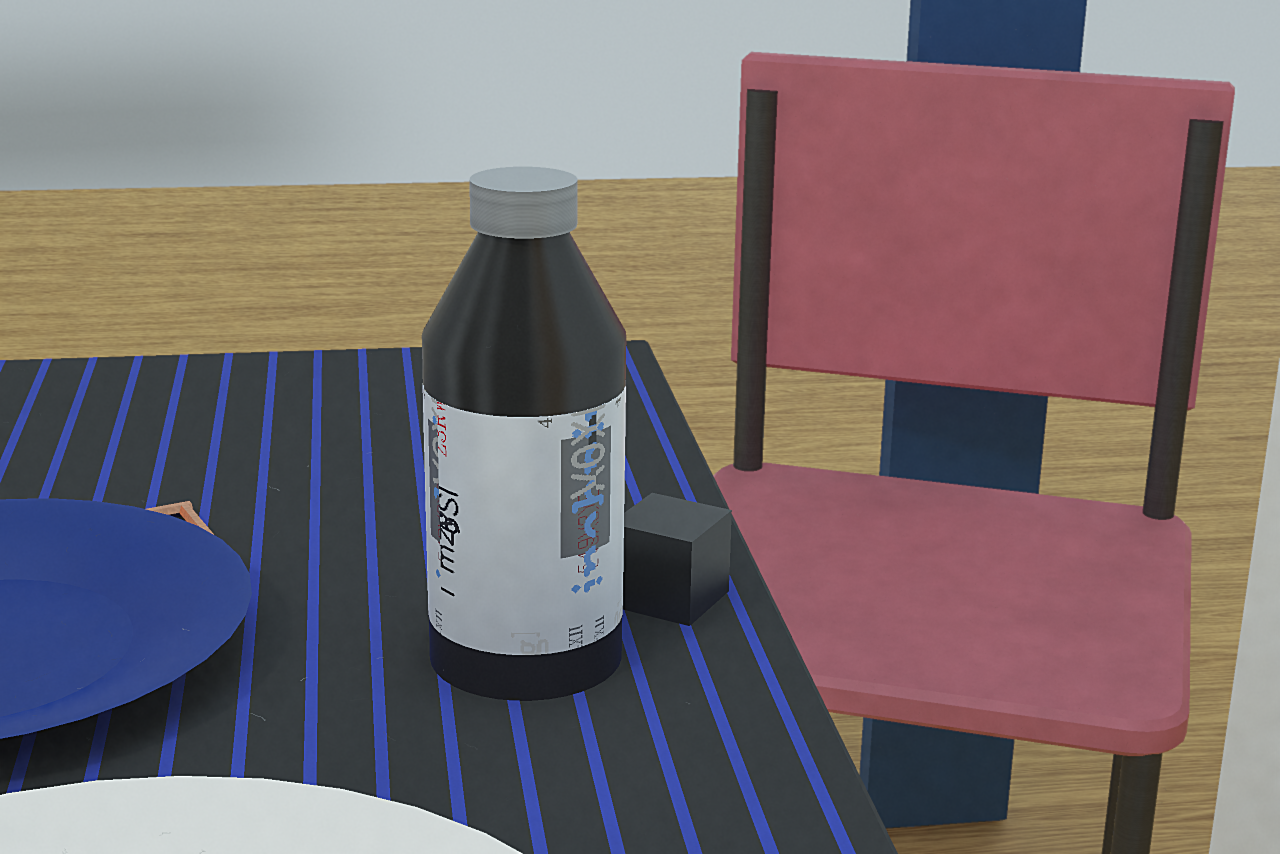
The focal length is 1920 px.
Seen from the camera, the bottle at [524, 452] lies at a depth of 53.0 centimeters.
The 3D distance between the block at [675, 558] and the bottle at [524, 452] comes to 8.8 centimeters.
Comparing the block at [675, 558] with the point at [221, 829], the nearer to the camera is the point at [221, 829].
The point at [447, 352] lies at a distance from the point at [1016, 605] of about 109.9 centimeters.
